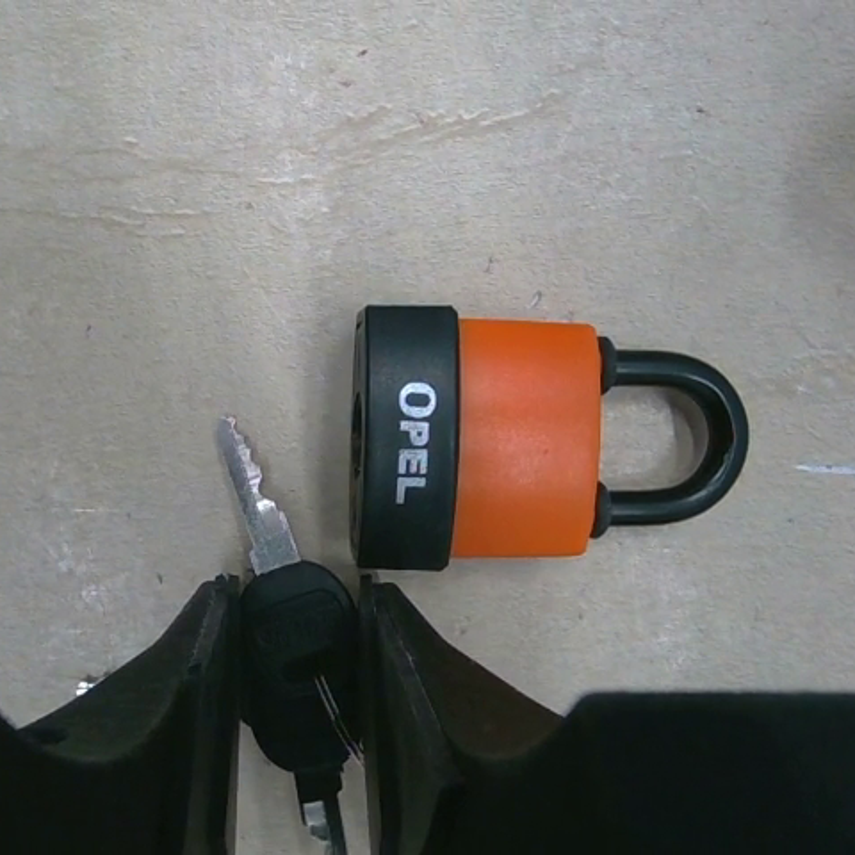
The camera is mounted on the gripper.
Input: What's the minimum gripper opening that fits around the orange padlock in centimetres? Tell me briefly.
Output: Just about 4.1 centimeters.
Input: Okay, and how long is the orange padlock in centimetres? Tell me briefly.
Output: 7.3 centimeters.
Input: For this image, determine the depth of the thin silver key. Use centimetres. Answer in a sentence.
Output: Its depth is about 15.1 centimeters.
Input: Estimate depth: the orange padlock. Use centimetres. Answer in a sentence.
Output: I'd say 13.0 centimeters.
